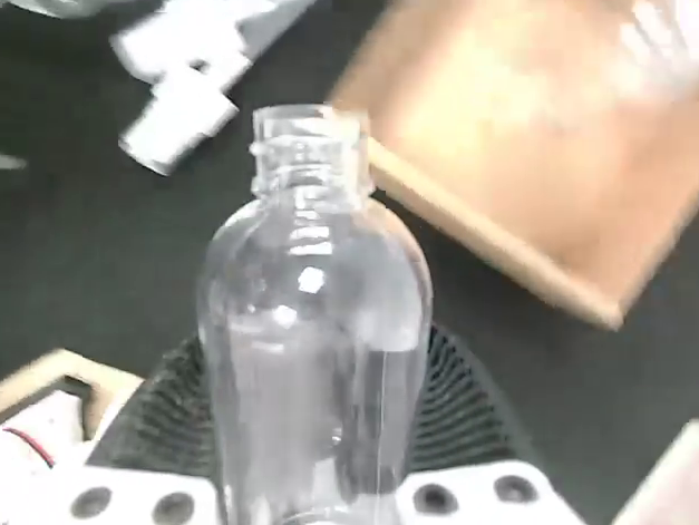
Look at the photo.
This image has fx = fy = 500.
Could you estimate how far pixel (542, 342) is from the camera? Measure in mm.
Around 275 mm
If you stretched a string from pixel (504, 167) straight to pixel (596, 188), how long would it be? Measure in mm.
Around 53 mm
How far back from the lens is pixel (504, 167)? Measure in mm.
Around 249 mm
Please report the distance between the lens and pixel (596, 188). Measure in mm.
Around 262 mm
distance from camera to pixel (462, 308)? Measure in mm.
Around 260 mm
